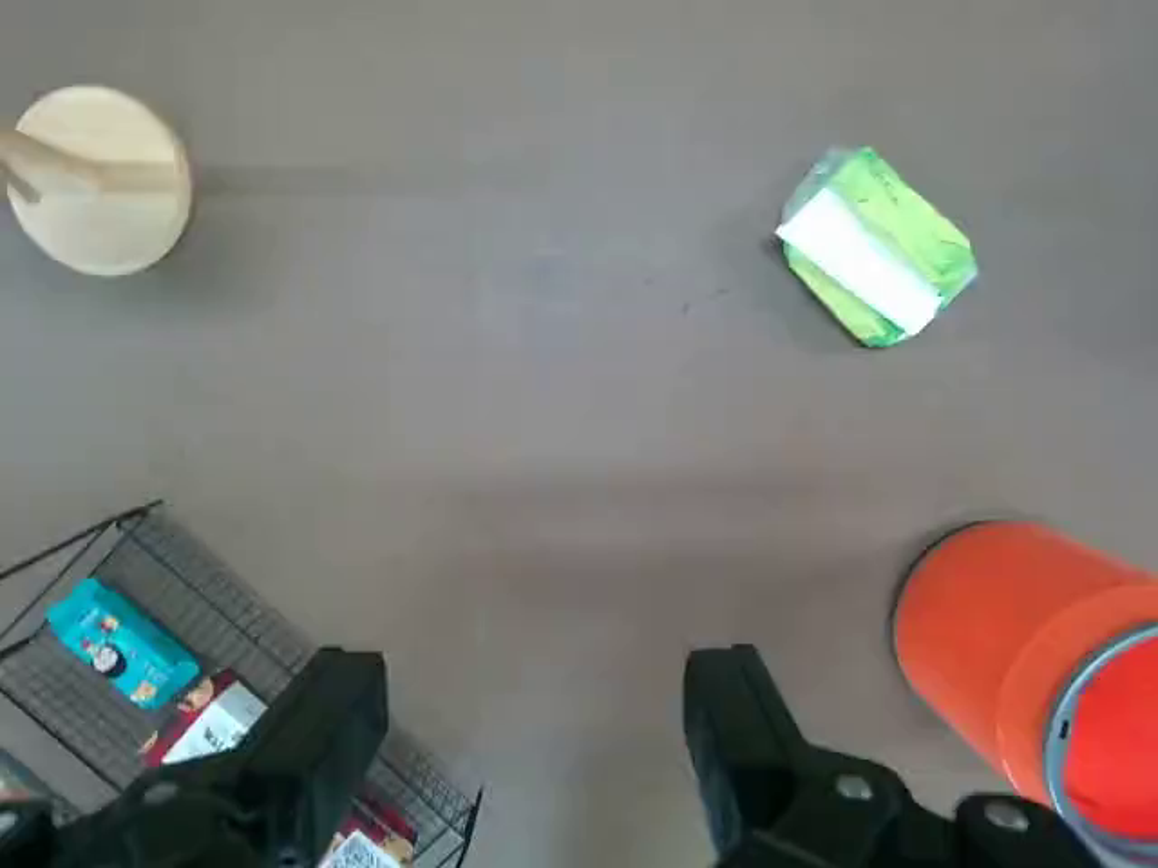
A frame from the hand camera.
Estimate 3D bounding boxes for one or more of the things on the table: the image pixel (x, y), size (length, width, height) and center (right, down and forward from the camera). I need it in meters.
green white package: [882, 259], [0.145, 0.108, 0.060], [0.226, -0.147, 0.549] m

